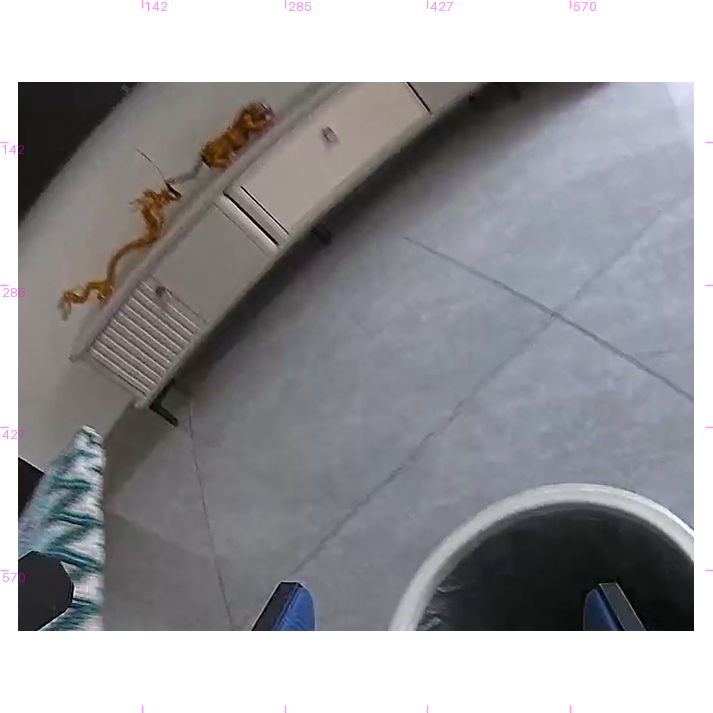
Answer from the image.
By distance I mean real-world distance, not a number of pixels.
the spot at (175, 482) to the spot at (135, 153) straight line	1.00 meters
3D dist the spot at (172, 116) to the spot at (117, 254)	0.46 meters
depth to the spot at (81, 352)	1.41 meters
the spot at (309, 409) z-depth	1.16 meters
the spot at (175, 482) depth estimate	1.36 meters
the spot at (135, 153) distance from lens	1.47 meters
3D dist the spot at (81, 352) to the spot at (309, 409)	0.76 meters
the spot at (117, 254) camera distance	1.57 meters
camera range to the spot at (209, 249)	1.45 meters
